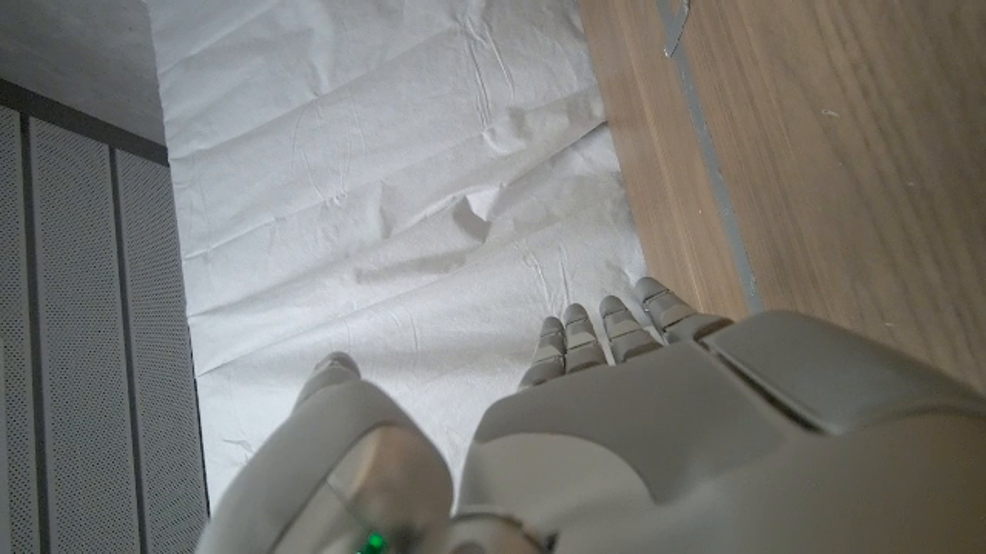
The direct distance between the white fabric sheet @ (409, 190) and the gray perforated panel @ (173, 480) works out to 127.6 cm.
